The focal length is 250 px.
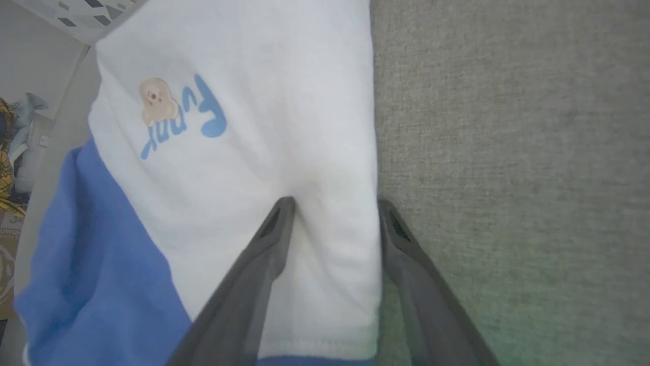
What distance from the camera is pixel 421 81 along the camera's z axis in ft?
0.324

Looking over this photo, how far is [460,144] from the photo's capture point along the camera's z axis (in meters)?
0.091

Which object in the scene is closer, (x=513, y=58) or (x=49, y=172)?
(x=513, y=58)

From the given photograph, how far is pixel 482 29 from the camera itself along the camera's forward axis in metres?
0.090

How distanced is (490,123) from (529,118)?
0.037 ft

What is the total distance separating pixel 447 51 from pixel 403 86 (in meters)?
0.020

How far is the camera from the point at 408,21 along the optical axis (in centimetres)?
10.1

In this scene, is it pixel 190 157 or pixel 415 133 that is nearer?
pixel 415 133

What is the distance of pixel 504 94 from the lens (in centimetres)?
8.6

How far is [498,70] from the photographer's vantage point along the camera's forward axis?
0.286 ft

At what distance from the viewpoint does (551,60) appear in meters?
0.079

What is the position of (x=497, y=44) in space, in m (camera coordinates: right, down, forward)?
(0.062, -0.049, 0.087)

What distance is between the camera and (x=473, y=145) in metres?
0.089

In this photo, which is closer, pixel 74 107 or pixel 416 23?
pixel 416 23

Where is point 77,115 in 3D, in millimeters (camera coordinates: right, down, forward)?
(-247, -67, 238)
